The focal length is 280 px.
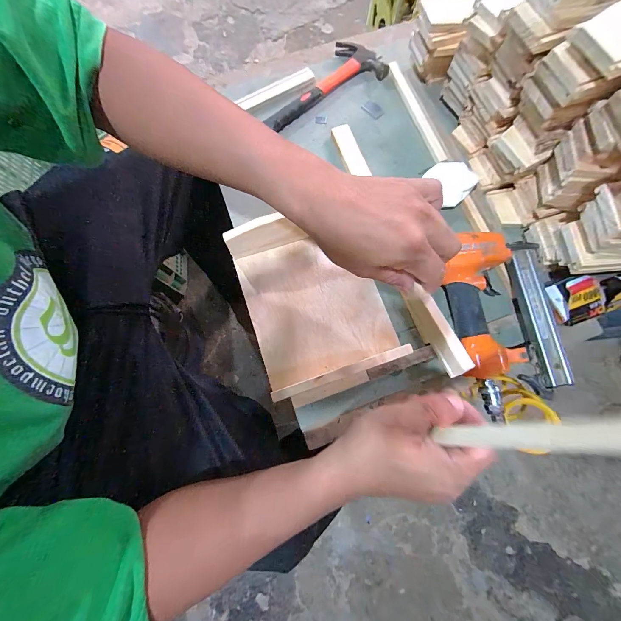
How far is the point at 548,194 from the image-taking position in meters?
0.391

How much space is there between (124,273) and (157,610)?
1.576 ft

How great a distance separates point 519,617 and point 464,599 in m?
0.144

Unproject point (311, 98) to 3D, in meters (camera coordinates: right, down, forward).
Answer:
(0.001, -0.374, 0.503)

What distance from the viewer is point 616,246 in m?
0.329

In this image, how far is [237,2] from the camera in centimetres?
131.8

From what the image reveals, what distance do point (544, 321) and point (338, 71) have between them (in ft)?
1.780

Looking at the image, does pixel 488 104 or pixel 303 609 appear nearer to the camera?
pixel 488 104

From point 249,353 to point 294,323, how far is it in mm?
512

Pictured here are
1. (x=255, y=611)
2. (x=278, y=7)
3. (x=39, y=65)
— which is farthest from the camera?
(x=278, y=7)

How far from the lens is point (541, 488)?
2.646ft

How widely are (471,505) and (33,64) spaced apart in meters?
1.129

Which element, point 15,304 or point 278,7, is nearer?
point 15,304

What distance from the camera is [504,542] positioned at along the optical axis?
0.780 metres

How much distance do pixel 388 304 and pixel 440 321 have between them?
170 millimetres

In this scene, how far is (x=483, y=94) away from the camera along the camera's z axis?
0.425 meters

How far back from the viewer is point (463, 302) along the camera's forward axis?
0.383 meters

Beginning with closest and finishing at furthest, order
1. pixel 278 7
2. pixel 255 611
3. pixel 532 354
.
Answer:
pixel 532 354 < pixel 255 611 < pixel 278 7

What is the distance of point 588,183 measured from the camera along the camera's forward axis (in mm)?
360

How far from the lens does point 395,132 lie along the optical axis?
0.501m

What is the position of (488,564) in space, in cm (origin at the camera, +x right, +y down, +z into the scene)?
(47.5, 68.1, 76.2)

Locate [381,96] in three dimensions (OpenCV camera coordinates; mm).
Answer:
(128, -389, 518)
